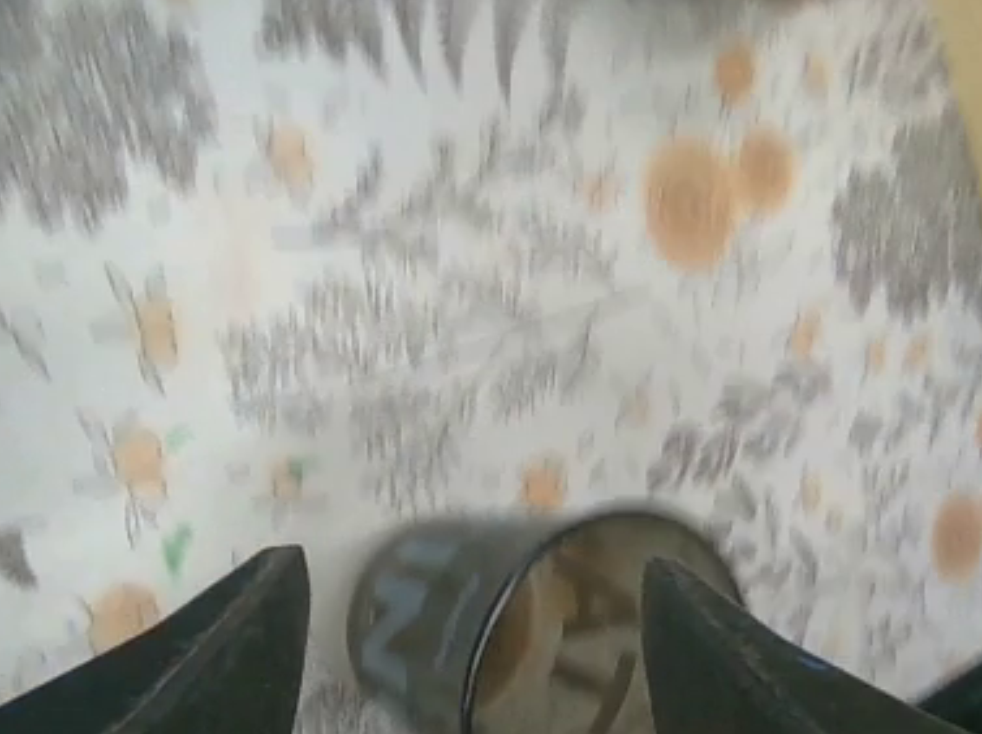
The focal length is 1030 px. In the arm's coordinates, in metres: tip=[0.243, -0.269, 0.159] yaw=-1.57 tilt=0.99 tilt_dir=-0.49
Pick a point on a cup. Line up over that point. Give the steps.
Cup: at (491, 623)
Where the gripper would land: (145, 501)
Gap right in the image ≈ 0.042 m
Gap up in the image ≈ -0.020 m
Image right, in the arm's axes = (cos(yaw), sin(yaw)) = (cos(-1.57), sin(-1.57)) = (0.001, -1.000)
Image up, in the arm's axes = (-sin(yaw), cos(yaw)) = (1.000, 0.001)
Move = gap right × image right + gap up × image up = 0.042 × (0.001, -1.000) + (-0.020) × (1.000, 0.001) = (-0.020, -0.042) m
New position = tip + move = (0.243, -0.269) + (-0.020, -0.042) = (0.223, -0.311) m
Length of the move = √((-0.020)² + (-0.042)²) = 0.047 m
Lined up before the move (within 0.02 m)? 0.047 ≥ 0.02, so no
